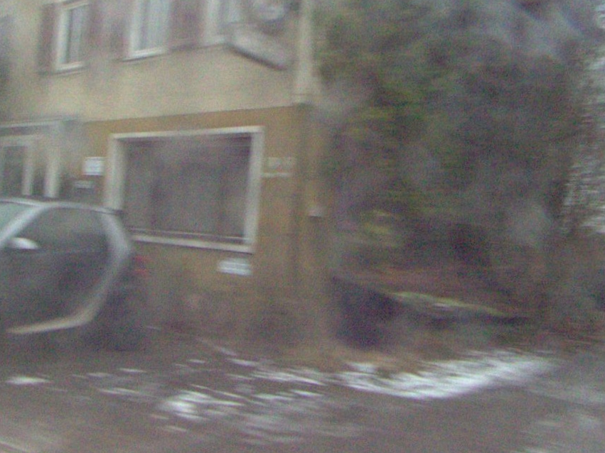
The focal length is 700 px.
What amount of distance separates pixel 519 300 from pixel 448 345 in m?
3.37

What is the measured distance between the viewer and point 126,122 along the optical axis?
11.1 meters

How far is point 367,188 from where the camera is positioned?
10718 millimetres

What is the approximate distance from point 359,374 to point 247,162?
371 centimetres

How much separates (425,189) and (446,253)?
1254mm

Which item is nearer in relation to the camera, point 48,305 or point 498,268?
point 48,305

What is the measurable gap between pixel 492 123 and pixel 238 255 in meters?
4.76

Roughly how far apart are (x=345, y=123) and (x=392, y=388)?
3.56 meters

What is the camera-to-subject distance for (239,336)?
28.0ft

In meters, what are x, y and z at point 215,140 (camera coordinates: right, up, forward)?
(-1.24, 1.17, 9.92)

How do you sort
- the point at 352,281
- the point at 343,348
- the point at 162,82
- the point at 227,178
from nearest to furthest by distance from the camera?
the point at 343,348 < the point at 352,281 < the point at 227,178 < the point at 162,82

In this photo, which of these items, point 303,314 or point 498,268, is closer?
point 303,314

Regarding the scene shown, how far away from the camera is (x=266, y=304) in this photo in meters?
8.79

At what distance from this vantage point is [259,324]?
890cm

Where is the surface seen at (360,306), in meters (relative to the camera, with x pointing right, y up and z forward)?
(0.80, -1.09, 9.90)

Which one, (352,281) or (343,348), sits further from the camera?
(352,281)

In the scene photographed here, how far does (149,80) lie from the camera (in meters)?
10.8

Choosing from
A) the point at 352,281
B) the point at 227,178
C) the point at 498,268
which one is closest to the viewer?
the point at 352,281

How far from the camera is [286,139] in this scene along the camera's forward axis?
8.94 meters

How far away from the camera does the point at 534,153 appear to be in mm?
12554

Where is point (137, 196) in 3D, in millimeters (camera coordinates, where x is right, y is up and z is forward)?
(-2873, 506, 12045)

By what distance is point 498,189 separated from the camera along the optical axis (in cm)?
1124

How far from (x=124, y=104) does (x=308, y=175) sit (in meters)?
3.93
